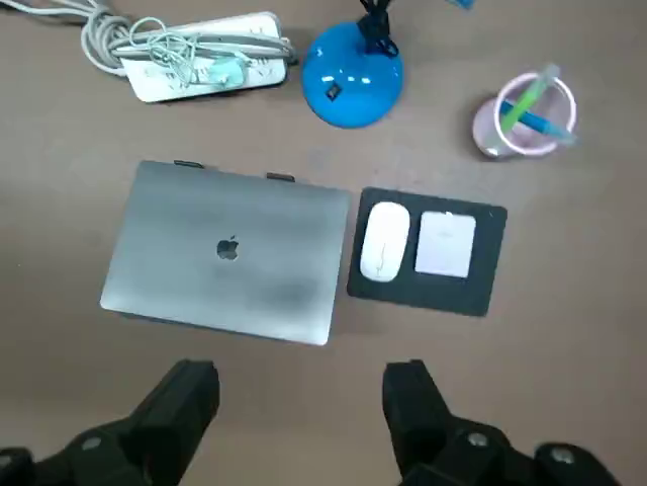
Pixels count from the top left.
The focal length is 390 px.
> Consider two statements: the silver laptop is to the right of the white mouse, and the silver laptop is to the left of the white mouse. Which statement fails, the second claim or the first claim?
the first claim
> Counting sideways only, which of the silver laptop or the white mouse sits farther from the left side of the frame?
the white mouse
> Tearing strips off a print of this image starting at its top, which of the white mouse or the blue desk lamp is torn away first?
the blue desk lamp
